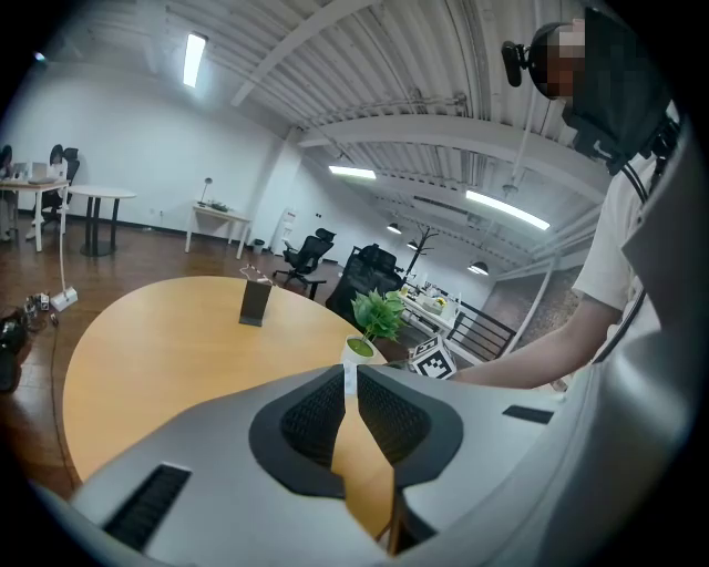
Question: What is the direct line distance between the spot at pixel (x=363, y=272) and the spot at pixel (x=456, y=176) (feet)? Number only.
Answer: 9.3

Question: Are the camera and the spot at pixel (x=456, y=176) separated by more than 3 ft? (Y/N)
Answer: Y

Question: need distance the spot at pixel (x=319, y=245) to the spot at pixel (x=217, y=344)
(Unit: feet) Number only.
Answer: 7.4

Question: distance from camera to the spot at pixel (x=363, y=272) (feet)? Number only.
Answer: 4.7

Question: How far is the spot at pixel (x=329, y=208) from where the picture was taken (feet)? Number only.
Answer: 16.3

Question: Could you work out the distance between the spot at pixel (x=453, y=187) and the spot at pixel (x=329, y=208) (feet)? Number only.
Answer: 11.4

